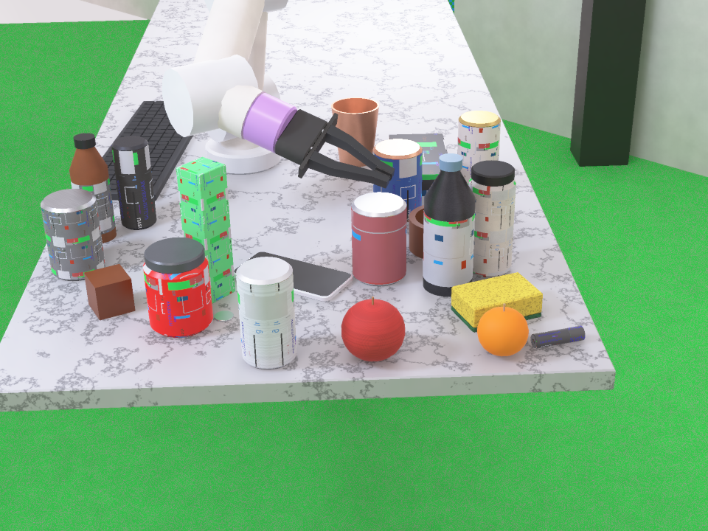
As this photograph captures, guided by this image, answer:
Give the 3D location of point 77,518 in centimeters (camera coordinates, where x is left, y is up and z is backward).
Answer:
(58.7, -53.5, -231.3)

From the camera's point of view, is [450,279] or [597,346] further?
[450,279]

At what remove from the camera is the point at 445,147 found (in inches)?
71.59

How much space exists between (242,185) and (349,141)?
12.62 inches

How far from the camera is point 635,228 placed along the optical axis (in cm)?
348.8

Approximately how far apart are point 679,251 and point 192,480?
5.658ft

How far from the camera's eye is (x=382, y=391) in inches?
50.90

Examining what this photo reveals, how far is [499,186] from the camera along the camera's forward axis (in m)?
1.432

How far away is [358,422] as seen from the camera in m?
2.595

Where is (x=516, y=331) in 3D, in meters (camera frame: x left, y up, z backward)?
(-0.192, -0.078, -1.290)

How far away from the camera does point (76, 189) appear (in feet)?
4.955

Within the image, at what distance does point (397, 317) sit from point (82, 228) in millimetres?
469

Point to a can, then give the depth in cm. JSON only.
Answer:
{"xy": [266, 313], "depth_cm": 126.2}

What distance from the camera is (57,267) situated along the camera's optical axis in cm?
149.9

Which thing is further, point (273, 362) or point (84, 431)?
point (84, 431)

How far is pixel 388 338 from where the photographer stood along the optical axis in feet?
4.194

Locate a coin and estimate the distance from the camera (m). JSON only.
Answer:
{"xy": [223, 316], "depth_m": 1.413}

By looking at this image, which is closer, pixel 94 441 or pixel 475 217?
pixel 475 217

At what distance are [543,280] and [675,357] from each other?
1.470m
